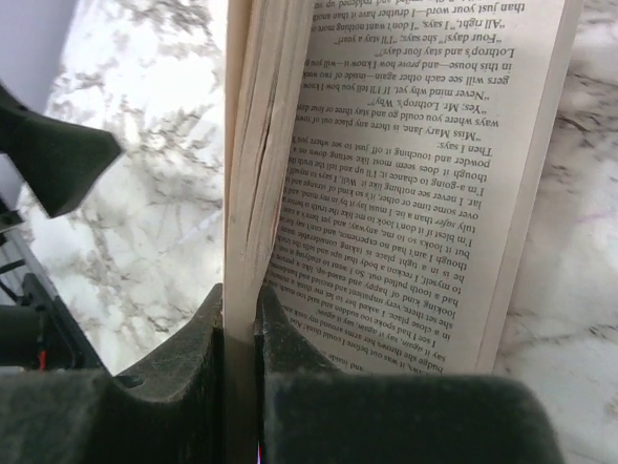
Tell me the distance from the viewpoint to the point at column 260, row 132. Tell me briefly. Answer: That's 10.7 cm.
Tell me the distance from the viewpoint to the point at column 220, row 339. Tell me briefly. Answer: That's 9.4 cm.
Tell me the distance from the viewpoint to the point at column 84, row 331. Tell me briefly. Answer: That's 40.4 cm.
Tell me the distance from the viewpoint to the point at column 463, row 60. Tell me briefly. Answer: That's 14.7 cm.
